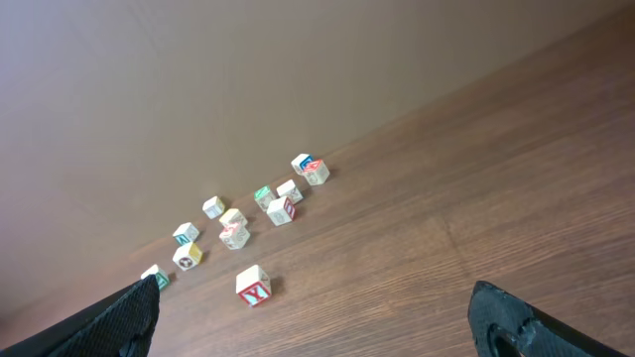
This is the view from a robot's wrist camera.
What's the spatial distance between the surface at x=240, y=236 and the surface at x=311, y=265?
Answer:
165 mm
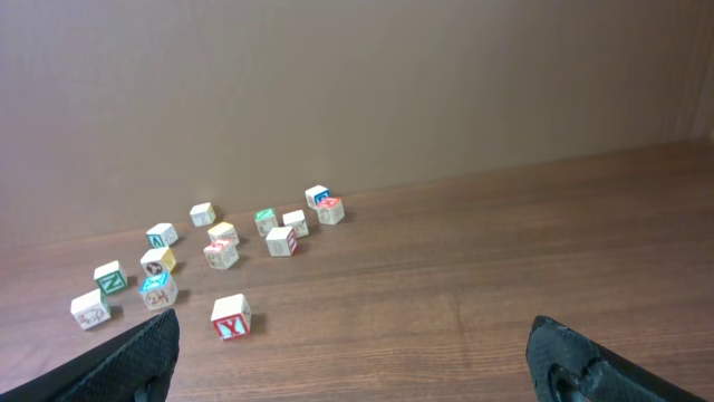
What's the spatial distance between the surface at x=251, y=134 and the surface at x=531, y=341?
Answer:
572 mm
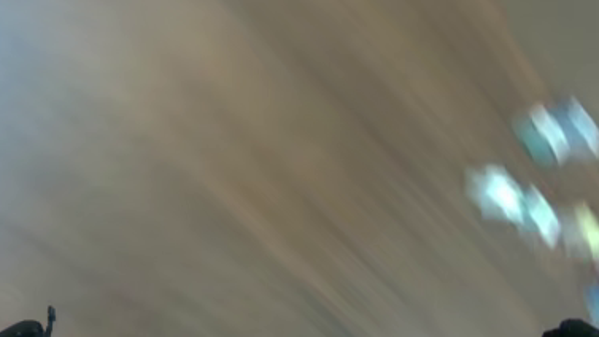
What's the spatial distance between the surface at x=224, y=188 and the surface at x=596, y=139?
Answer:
473 mm
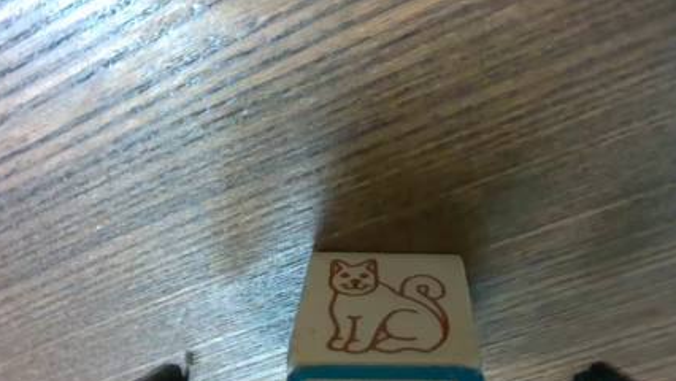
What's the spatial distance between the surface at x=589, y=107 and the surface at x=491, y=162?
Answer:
19 mm
